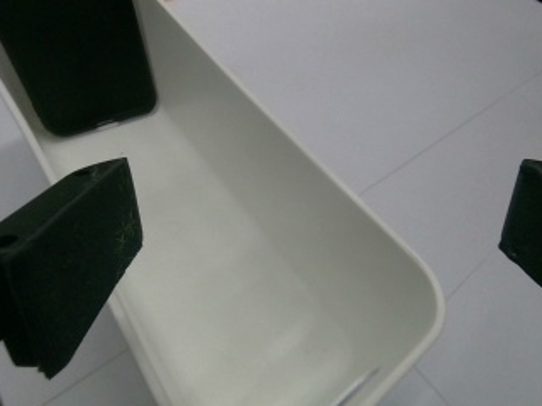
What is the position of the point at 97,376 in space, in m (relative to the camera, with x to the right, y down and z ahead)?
(-0.085, 0.085, 0.185)

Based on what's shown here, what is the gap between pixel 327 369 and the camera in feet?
0.64

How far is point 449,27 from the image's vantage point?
431 mm

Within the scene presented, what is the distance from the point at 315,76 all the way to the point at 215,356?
26.3 centimetres

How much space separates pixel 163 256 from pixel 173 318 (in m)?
0.04

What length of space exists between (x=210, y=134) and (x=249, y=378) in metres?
0.14

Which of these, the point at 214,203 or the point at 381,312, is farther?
the point at 214,203

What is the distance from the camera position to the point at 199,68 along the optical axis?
20.9 cm

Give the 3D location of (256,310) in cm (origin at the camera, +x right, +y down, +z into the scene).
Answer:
(-0.8, 6.1, 21.1)

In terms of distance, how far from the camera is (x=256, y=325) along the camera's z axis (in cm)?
20.5

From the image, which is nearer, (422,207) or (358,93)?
(422,207)

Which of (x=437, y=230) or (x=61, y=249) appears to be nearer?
(x=61, y=249)

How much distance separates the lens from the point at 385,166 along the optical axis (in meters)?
0.29

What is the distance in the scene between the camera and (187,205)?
24.7cm

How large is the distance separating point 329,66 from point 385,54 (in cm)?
7.2

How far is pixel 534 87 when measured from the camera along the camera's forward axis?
37.6 centimetres

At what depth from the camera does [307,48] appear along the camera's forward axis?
0.37 meters

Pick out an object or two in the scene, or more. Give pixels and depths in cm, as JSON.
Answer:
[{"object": "phone case", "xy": [75, 70], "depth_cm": 24.8}]
